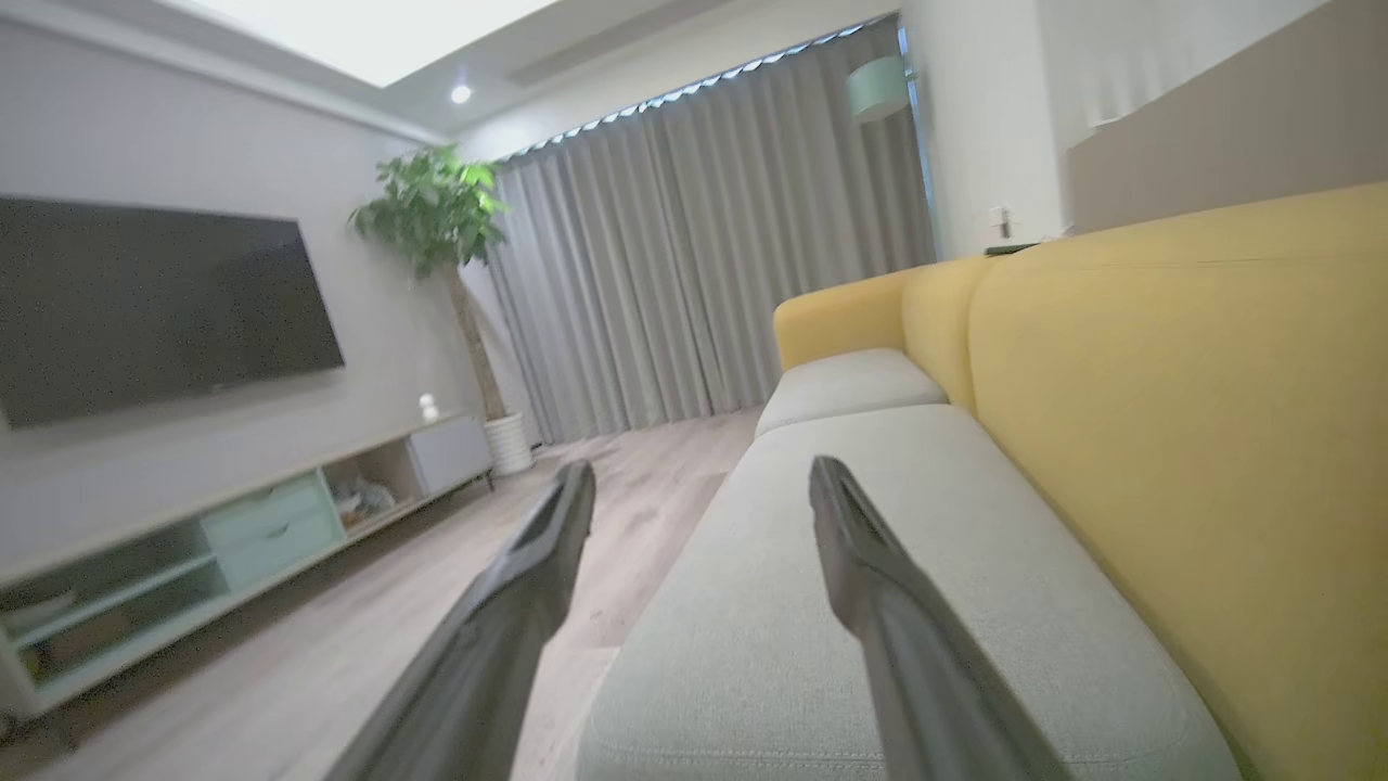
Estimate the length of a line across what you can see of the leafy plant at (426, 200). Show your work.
Real span ≈ 74.9 cm
Endpoints: (378, 165), (488, 246)
Span in pixels = √((488 − 378)² + (246 − 165)²) = 137 px
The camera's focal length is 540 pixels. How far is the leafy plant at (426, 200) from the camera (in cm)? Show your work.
Distance from the camera = focal length × real span ÷ span in pixels = 540 × 74.9 ÷ 137 = 295.2 cm
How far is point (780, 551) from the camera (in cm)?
73.1
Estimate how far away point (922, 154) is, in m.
3.040
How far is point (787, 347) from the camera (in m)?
2.722
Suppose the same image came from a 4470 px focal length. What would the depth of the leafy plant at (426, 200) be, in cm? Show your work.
Distance from the camera = focal length × real span ÷ span in pixels = 4470 × 74.9 ÷ 137 = 2443.8 cm
